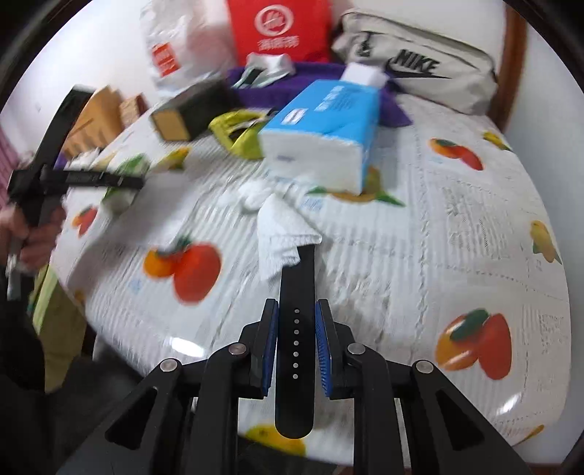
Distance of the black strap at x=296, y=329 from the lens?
119mm
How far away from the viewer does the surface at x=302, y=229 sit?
164mm
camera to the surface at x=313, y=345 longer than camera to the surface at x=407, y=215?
no
